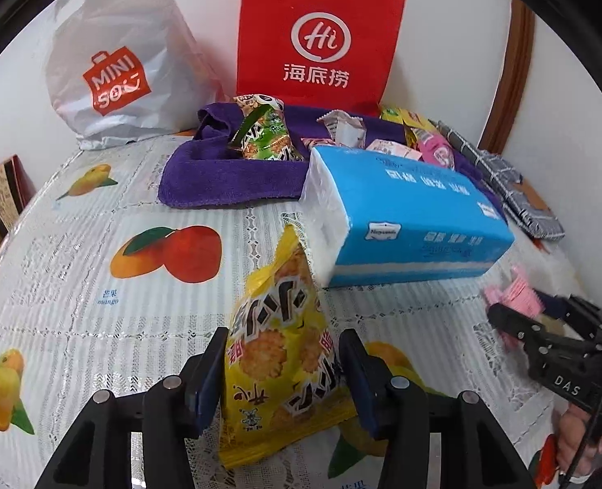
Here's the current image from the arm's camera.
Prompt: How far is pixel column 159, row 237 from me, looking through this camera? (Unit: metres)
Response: 0.161 metres

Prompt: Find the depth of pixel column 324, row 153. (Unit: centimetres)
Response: 15.6 centimetres

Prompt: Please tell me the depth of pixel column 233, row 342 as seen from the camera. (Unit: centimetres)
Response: 8.5 centimetres

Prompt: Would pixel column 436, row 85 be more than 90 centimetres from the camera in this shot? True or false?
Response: False

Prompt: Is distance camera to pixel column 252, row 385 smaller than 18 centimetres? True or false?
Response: True

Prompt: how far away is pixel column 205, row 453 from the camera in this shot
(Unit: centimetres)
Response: 7.3 centimetres

